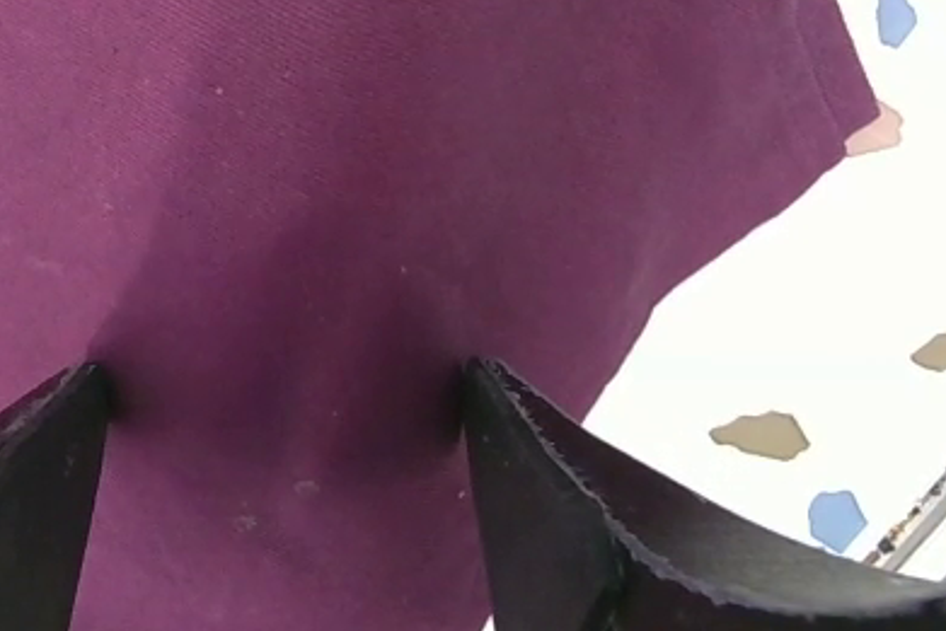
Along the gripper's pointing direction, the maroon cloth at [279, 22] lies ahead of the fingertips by 2.7 centimeters.
